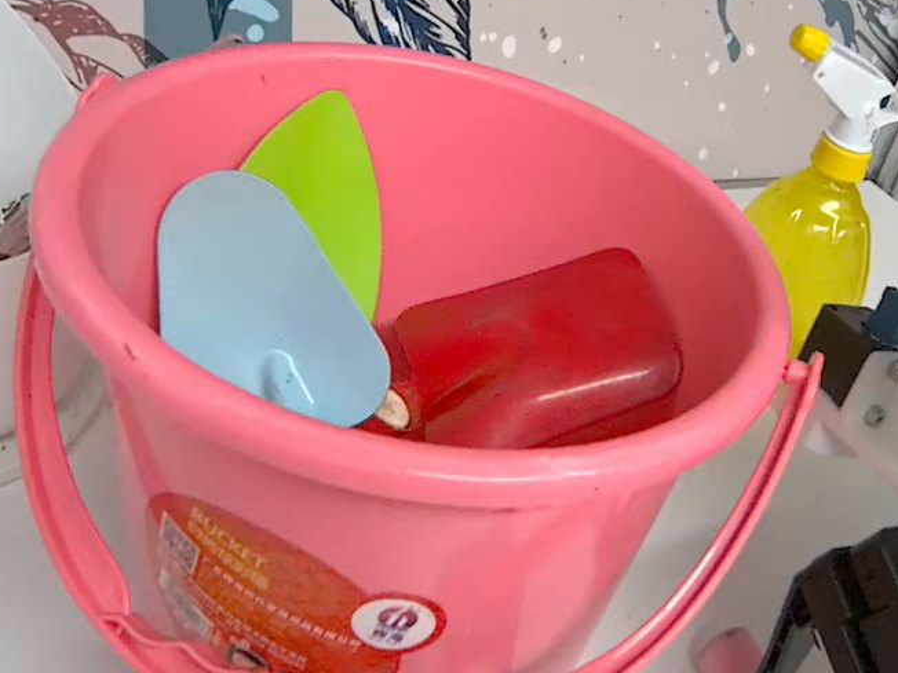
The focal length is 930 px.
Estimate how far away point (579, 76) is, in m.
0.713
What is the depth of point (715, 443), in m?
0.221
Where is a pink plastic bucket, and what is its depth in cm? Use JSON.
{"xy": [452, 559], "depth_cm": 21.3}
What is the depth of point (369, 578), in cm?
21.7
